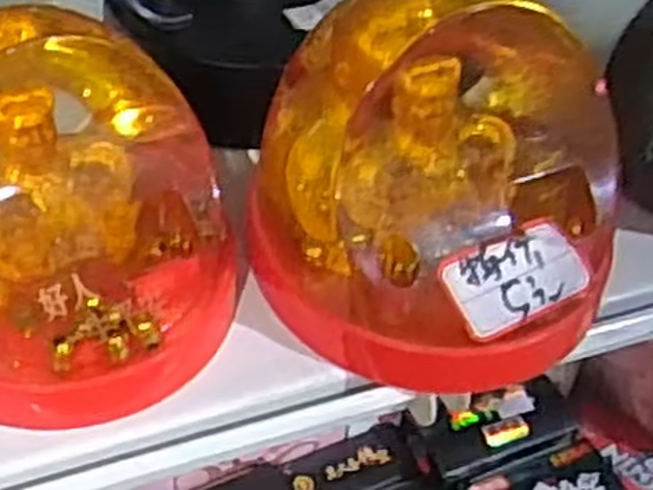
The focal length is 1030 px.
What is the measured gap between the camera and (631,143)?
29.3 cm

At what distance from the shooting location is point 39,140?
253 millimetres

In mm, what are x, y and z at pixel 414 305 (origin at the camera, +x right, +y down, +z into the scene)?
(21, 15, 258)

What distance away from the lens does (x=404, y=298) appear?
258 mm

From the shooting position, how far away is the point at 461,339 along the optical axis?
0.26m

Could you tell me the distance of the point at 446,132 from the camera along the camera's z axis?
0.886 ft

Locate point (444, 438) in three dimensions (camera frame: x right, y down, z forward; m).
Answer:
(0.066, 0.109, 0.587)

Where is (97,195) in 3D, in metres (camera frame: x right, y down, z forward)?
(-0.059, -0.013, 0.263)

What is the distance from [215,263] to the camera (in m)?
0.27

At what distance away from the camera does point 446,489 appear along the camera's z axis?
22.69 inches

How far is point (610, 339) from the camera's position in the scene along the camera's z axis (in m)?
0.29

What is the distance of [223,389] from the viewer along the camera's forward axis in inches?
10.53

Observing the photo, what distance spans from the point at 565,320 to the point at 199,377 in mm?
95
